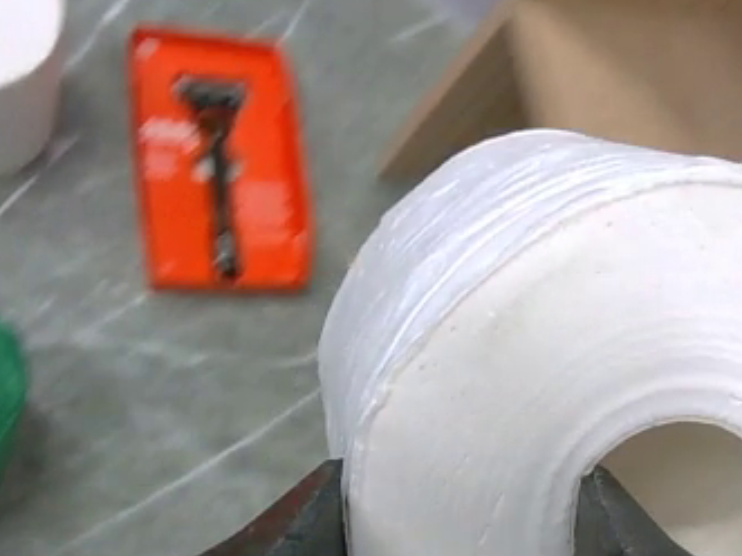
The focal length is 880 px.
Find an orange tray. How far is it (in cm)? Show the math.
Position in the image: (270, 211)
Endpoints: (136, 163), (302, 154)
Apparent size = √((302 − 136)² + (163 − 154)²) = 166 px
True size ≈ 10.4 cm
Distance from the camera = focal length × true size / apparent size = 880 × 10.4 / 166 = 55.1 cm
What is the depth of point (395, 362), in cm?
13.0
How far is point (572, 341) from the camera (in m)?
0.132
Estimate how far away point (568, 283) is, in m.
0.129
